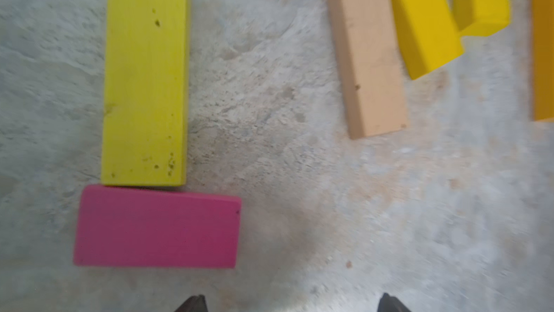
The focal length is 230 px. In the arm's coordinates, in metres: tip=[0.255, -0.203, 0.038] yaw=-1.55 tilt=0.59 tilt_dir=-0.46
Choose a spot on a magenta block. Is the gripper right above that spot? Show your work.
Magenta block: pixel (155, 227)
Where the gripper would land: (281, 283)
Error right in the picture ~ -0.052 m
Error up in the picture ~ 0.031 m
Picture right, in the arm's axes = (cos(yaw), sin(yaw)) = (cos(-1.55), sin(-1.55)) = (0.021, -1.000)
Picture up, in the arm's axes = (-sin(yaw), cos(yaw)) = (1.000, 0.021)
Move = error right * picture right + error up * picture up = -0.052 * (0.021, -1.000) + 0.031 * (1.000, 0.021) = (0.030, 0.053) m
Goal = tip + move = (0.255, -0.203) + (0.030, 0.053) = (0.285, -0.150) m
Distance to move = sqrt(0.030**2 + 0.053**2) = 0.061 m
Lined up (within 0.02 m)? 0.061 >= 0.02, so no
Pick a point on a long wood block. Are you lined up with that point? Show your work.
Long wood block: pixel (367, 45)
Where the gripper would land: (281, 283)
Error right in the picture ~ 0.040 m
Error up in the picture ~ 0.109 m
Picture right, in the arm's axes = (cos(yaw), sin(yaw)) = (cos(-1.55), sin(-1.55)) = (0.021, -1.000)
Picture up, in the arm's axes = (-sin(yaw), cos(yaw)) = (1.000, 0.021)
Move = error right * picture right + error up * picture up = 0.040 * (0.021, -1.000) + 0.109 * (1.000, 0.021) = (0.110, -0.038) m
Goal = tip + move = (0.255, -0.203) + (0.110, -0.038) = (0.365, -0.241) m
Distance to move = sqrt(0.110**2 + (-0.038)**2) = 0.116 m
Lined up (within 0.02 m)? 0.116 >= 0.02, so no
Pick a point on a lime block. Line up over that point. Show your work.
Lime block: pixel (146, 68)
Where the gripper would land: (281, 283)
Error right in the picture ~ -0.056 m
Error up in the picture ~ 0.088 m
Picture right, in the arm's axes = (cos(yaw), sin(yaw)) = (cos(-1.55), sin(-1.55)) = (0.021, -1.000)
Picture up, in the arm's axes = (-sin(yaw), cos(yaw)) = (1.000, 0.021)
Move = error right * picture right + error up * picture up = -0.056 * (0.021, -1.000) + 0.088 * (1.000, 0.021) = (0.087, 0.058) m
Goal = tip + move = (0.255, -0.203) + (0.087, 0.058) = (0.342, -0.145) m
Distance to move = sqrt(0.087**2 + 0.058**2) = 0.105 m
Already lined up (within 0.02 m)? 0.105 >= 0.02, so no
